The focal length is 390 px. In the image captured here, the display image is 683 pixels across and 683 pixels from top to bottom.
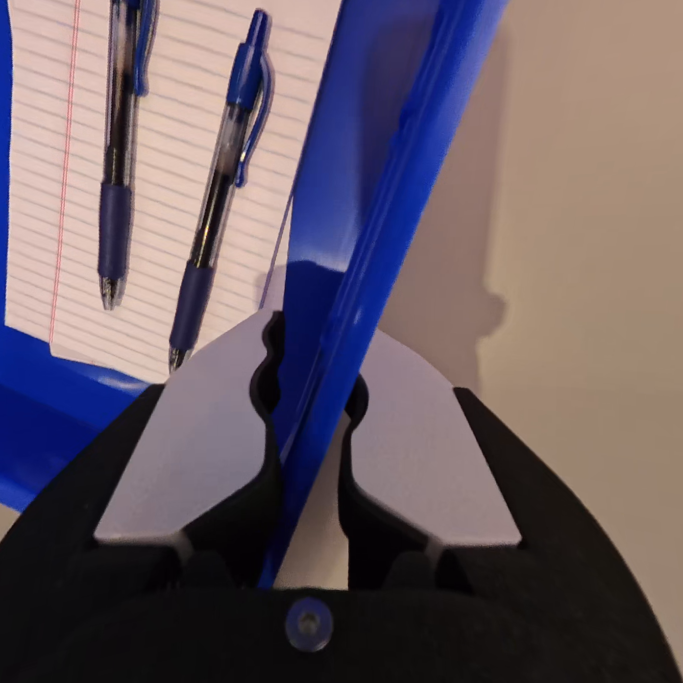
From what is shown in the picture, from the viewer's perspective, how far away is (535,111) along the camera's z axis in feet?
0.443

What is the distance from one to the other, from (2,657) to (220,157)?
154 mm

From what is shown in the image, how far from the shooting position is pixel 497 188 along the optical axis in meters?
0.143

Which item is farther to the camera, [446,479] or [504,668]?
[446,479]

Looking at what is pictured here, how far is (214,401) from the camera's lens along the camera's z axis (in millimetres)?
85

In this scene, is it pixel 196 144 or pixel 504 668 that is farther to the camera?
pixel 196 144

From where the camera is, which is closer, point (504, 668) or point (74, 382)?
point (504, 668)

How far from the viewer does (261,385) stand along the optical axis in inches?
3.73

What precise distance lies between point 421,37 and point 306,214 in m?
0.068

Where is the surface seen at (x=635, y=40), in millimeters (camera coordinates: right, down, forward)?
(86, -89, 127)

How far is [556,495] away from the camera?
2.83 inches

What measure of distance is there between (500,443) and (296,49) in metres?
0.146

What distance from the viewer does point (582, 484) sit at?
0.177m

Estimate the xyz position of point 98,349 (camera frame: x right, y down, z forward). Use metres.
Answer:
(-0.129, 0.004, 0.198)

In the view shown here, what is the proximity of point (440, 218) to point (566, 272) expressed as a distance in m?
0.049

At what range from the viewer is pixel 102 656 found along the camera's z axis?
0.140ft

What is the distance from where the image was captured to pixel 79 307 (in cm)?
19.4

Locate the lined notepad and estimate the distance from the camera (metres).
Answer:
[188, 134], 0.160 metres
